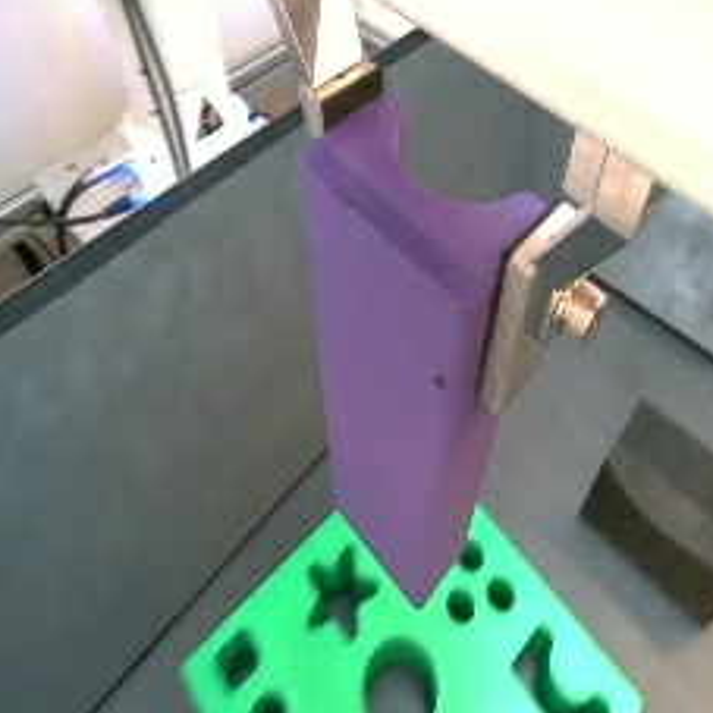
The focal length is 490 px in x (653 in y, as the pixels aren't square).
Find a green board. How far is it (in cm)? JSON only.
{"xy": [494, 683], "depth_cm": 34.3}
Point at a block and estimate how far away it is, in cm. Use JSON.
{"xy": [403, 277], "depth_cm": 12.6}
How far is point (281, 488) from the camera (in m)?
0.46
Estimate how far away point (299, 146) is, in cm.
46.5
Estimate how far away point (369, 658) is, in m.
0.35
